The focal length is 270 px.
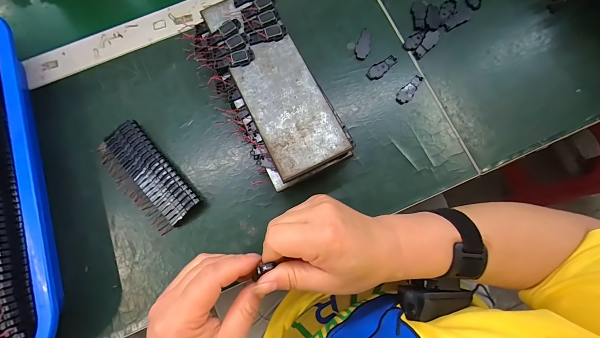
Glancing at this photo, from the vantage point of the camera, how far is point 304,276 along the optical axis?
0.658 feet

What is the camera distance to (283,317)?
1.284ft

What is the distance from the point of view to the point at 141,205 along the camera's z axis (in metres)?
0.284

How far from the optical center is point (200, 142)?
30.1cm

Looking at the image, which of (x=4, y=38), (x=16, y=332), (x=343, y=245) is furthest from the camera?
(x=4, y=38)

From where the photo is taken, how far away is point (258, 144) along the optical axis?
257 millimetres

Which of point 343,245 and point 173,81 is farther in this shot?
point 173,81

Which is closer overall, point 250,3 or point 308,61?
point 250,3

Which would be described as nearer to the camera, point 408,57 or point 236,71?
point 236,71

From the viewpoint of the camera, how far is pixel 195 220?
28.1cm

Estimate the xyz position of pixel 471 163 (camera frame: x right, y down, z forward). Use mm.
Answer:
(184, -6, 291)

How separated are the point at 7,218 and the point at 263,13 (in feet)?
0.998

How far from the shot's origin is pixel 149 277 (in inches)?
10.47

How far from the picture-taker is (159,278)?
263 mm

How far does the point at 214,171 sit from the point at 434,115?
0.249m

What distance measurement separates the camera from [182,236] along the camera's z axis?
276mm

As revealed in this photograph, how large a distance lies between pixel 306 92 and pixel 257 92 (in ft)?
0.156

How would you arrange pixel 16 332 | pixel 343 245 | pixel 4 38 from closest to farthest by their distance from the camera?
pixel 343 245
pixel 16 332
pixel 4 38

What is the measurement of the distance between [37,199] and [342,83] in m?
0.323

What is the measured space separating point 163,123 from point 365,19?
26.7 cm

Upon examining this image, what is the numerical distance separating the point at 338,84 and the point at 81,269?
0.335m

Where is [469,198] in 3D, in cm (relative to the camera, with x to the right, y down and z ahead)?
(67.8, 11.7, 108.9)

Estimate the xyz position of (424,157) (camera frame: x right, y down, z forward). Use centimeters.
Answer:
(13.5, -1.3, 29.3)
